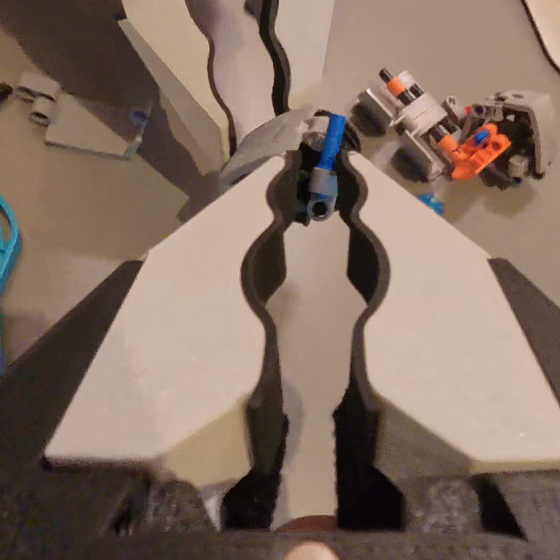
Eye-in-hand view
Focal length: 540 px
Now determine: pixel (331,152) or pixel (412,210), which is farther from the camera? Answer in a sentence.
=> I think pixel (331,152).
Estimate how far pixel (412,210) lies from pixel (331,152) in the physical scene. Tell me briefly.
=> 4.6 cm
In three-dimensional space, how far apart are pixel (375,155) and pixel (301,195)? Tell me briefly.
=> About 12.1 cm apart.
Distance from pixel (17,97) to pixel (81,253)? Answer in a sentence.
=> They're about 7.4 cm apart.
In terms of distance from the camera, by what margin does pixel (375,155) exceed pixel (301,195)? Tell me briefly.
=> About 10.6 cm.
